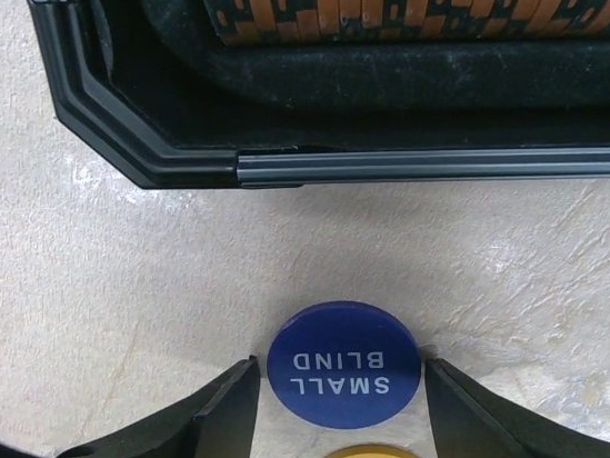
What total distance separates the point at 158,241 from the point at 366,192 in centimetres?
6.1

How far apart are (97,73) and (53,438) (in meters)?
0.154

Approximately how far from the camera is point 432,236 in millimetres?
131

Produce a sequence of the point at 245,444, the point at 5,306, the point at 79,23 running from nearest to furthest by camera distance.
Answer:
1. the point at 79,23
2. the point at 245,444
3. the point at 5,306

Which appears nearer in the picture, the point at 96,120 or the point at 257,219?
the point at 96,120

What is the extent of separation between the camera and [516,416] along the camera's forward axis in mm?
86

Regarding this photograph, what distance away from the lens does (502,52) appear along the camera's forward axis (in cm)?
7.9

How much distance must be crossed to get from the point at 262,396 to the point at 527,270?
0.093 m

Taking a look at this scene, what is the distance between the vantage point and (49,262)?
0.487 ft

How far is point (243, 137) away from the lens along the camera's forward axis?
0.256ft

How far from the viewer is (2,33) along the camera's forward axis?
12.4 cm

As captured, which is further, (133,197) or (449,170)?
(133,197)

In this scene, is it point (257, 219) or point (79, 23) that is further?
point (257, 219)

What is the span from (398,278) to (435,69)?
7.0 cm

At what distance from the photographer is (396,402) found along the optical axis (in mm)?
149

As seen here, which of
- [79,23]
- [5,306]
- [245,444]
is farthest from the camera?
[5,306]

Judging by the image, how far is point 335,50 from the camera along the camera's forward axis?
82mm

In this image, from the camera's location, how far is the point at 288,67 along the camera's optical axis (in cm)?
8.3

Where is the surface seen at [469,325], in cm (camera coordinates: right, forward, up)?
(5.0, 14.1, -2.9)

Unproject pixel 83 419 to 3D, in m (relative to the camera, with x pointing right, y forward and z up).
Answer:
(-0.077, 0.172, -0.067)

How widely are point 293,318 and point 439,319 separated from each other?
0.044m

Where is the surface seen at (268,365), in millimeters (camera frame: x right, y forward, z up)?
(-11, 149, -42)

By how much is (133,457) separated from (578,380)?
0.137 meters
